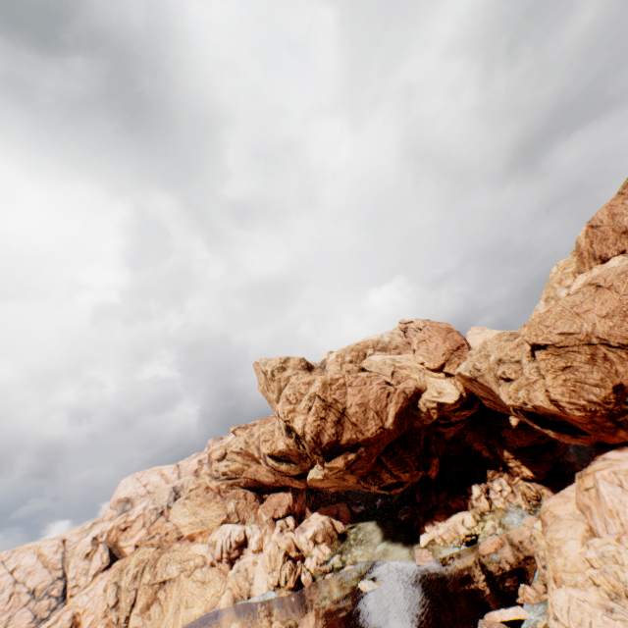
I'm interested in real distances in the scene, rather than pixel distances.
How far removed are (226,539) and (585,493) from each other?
254 feet

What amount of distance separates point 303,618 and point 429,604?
21.1 meters

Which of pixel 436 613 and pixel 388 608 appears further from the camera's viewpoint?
pixel 388 608

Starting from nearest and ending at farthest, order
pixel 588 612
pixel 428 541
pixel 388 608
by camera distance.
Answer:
pixel 588 612 < pixel 388 608 < pixel 428 541

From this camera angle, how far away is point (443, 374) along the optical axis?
5984cm

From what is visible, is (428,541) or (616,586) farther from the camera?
(428,541)

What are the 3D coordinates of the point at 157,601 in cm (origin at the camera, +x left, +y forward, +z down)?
(3601, 7225, 6627)

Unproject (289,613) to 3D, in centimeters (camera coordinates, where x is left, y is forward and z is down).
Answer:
(398, 5194, 4958)

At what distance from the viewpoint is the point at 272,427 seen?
76.6 metres

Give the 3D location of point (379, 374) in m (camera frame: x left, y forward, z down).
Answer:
(-12.25, 58.97, 11.33)

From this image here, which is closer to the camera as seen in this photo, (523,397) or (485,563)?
(523,397)

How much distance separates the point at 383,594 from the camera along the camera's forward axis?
153ft

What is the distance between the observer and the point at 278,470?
74.8 meters

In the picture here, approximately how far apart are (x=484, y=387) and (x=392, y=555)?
3710cm

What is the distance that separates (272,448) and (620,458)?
59783 mm

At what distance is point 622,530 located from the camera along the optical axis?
24438mm

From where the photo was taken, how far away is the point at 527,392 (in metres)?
35.4

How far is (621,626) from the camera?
2006 centimetres

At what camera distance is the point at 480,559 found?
46.1 meters

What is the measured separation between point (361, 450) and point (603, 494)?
104ft

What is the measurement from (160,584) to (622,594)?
9011cm

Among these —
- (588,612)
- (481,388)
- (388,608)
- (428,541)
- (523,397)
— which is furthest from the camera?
(428,541)

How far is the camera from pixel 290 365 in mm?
65938
